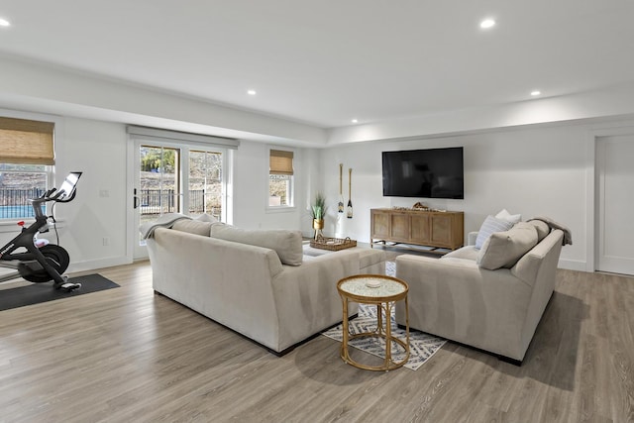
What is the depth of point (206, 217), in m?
3.920
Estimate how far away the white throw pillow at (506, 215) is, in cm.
433.6
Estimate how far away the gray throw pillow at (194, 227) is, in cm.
343.4
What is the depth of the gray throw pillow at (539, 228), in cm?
330.7
